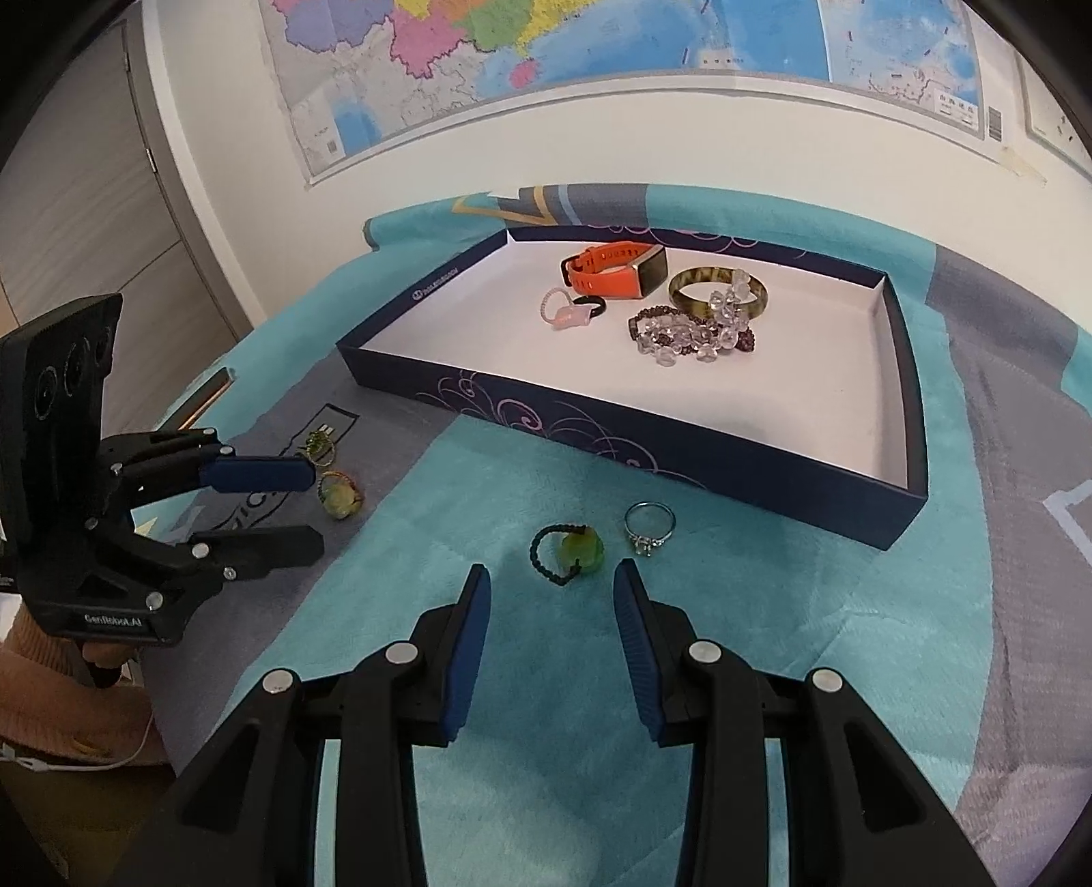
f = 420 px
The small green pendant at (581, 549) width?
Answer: 1.5 cm.
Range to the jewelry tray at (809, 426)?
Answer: 15.2 cm.
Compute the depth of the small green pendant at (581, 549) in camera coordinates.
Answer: 13.3 cm.
